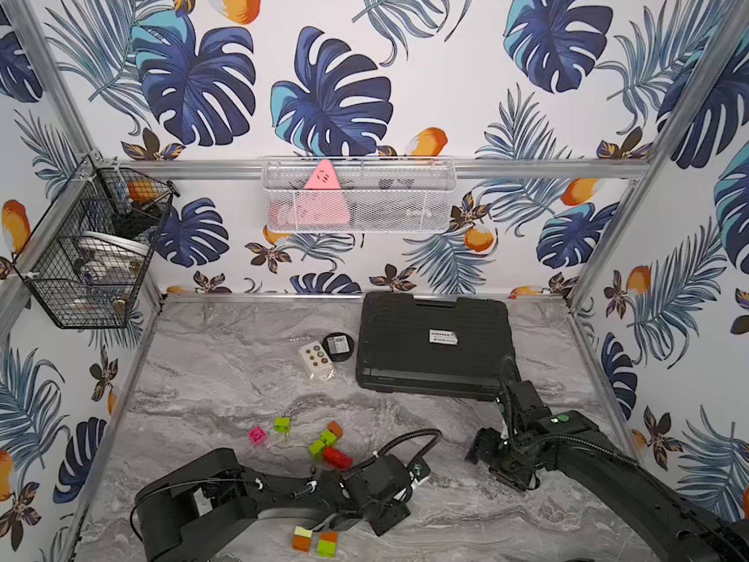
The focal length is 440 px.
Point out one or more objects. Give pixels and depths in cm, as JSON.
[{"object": "lime green lego brick", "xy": [326, 549], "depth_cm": 80.8}, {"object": "black plastic tool case", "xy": [401, 343], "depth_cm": 105.2}, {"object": "pink triangle card", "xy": [320, 203], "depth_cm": 92.5}, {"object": "black wire basket", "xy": [84, 264], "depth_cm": 85.7}, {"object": "white remote control", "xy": [315, 362], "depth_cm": 105.8}, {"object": "black round tape measure", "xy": [338, 346], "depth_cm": 111.3}]
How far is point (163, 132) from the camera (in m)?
0.907
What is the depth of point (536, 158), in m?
0.954
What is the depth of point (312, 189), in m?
0.915
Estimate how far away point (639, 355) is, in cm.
100.7
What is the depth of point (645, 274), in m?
0.994
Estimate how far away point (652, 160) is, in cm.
92.9
